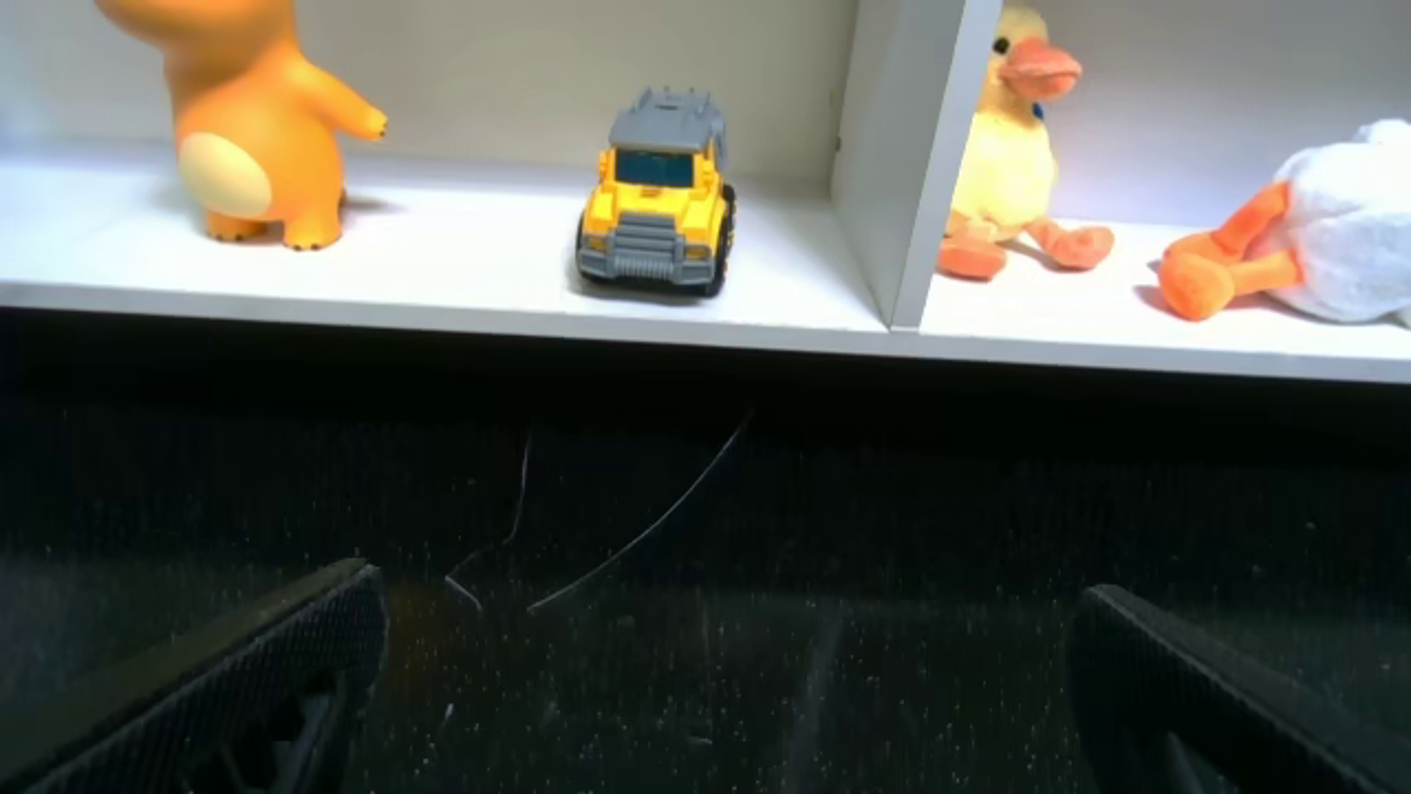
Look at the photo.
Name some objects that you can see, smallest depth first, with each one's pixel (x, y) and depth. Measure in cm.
yellow toy truck: [662, 208], 28.1 cm
orange dinosaur figurine: [256, 124], 29.7 cm
white plush toy: [1330, 237], 30.1 cm
yellow plush duck: [1006, 177], 34.1 cm

